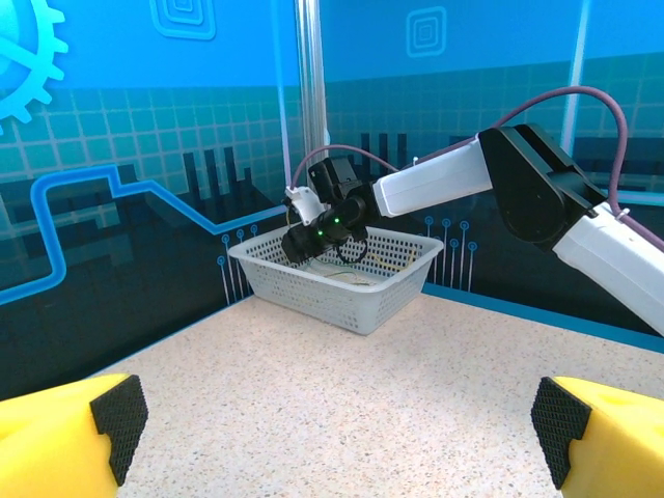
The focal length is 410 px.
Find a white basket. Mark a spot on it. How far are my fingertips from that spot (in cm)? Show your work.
Where the fingertips would meet: pixel (337, 396), depth ≈ 9.3 cm
White basket: pixel (307, 287), depth ≈ 67.3 cm
Forward = object depth − fingertip depth = 67.3 − 9.3 = 58.0 cm
Right of the fingertips ≈ -4.2 cm
Down from the fingertips ≈ 3.1 cm
Total distance = √(forward² + right² + down²) = √(58.0² + (-4.2)² + 3.1²) = 58.2 cm
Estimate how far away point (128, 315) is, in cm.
65.2
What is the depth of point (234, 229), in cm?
80.0
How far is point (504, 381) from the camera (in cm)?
53.6
